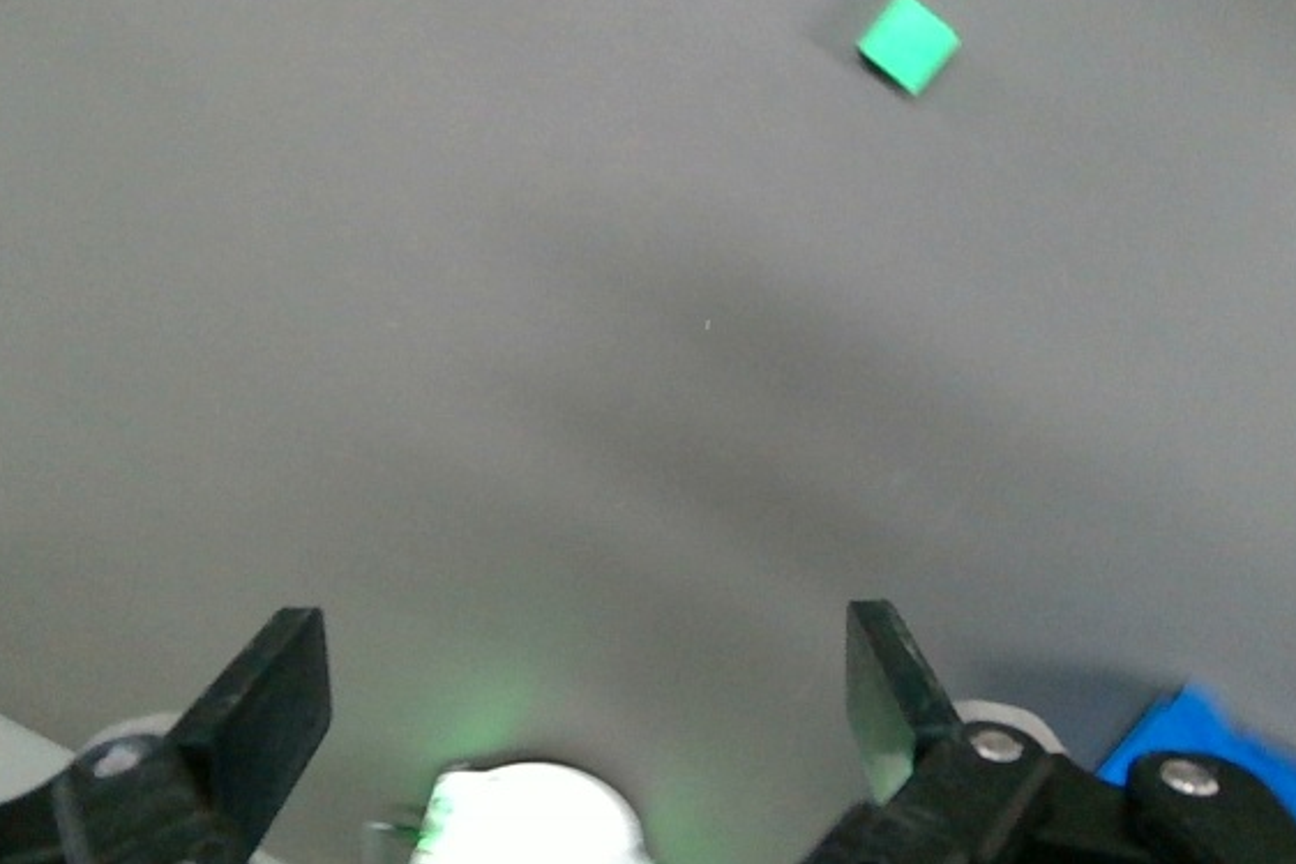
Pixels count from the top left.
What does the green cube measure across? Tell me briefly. I'd say 4 cm.
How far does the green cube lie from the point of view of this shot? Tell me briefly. That's 49 cm.
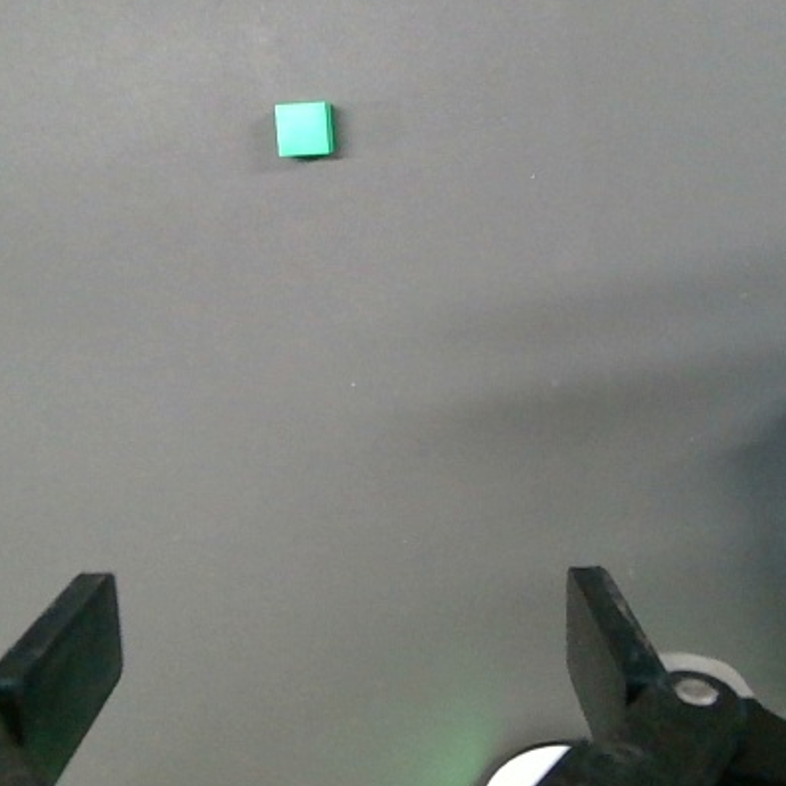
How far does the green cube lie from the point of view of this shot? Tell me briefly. That's 55 cm.
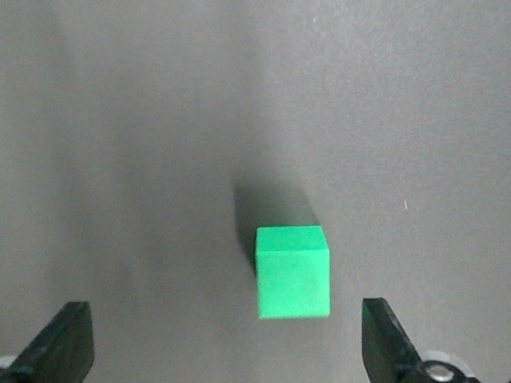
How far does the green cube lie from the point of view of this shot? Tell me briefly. That's 22 cm.
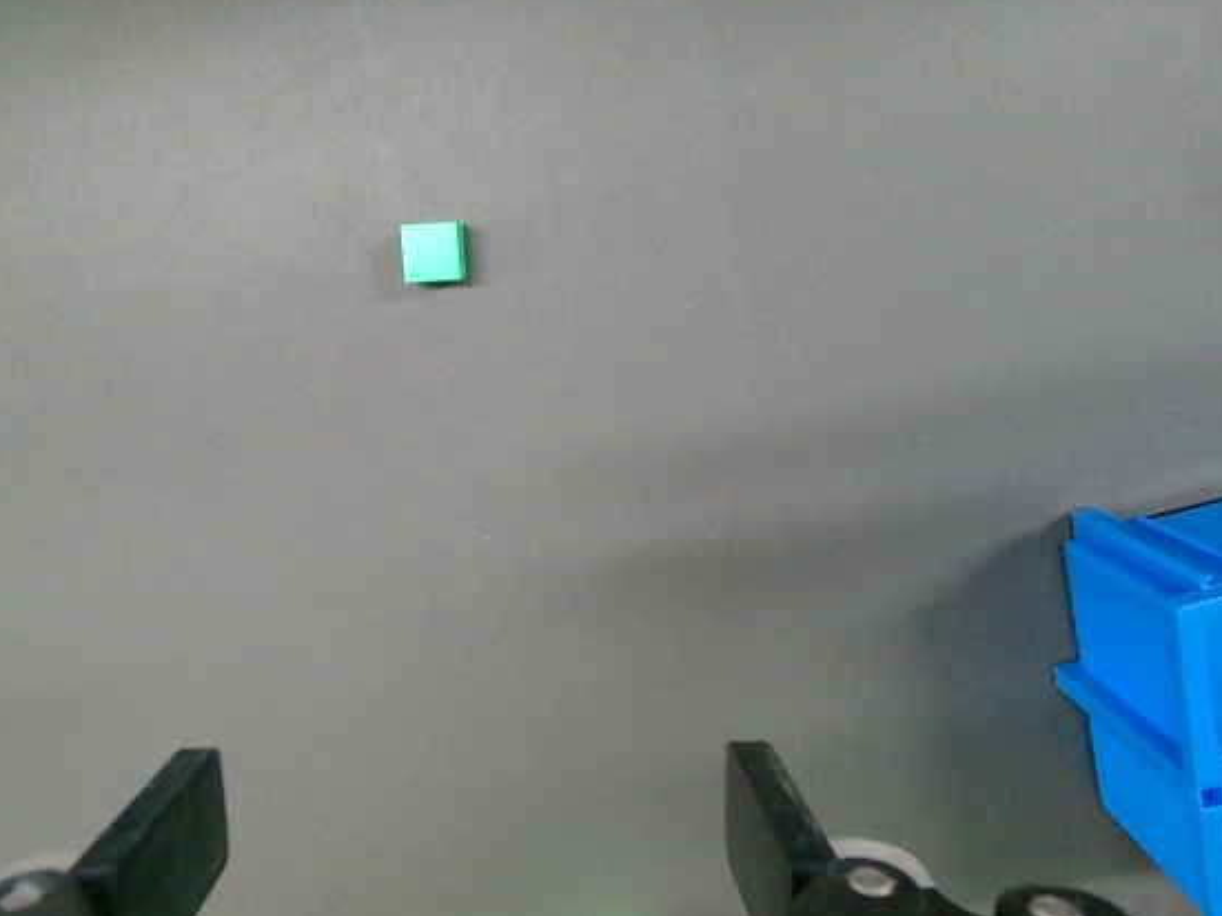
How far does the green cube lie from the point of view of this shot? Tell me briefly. That's 55 cm.
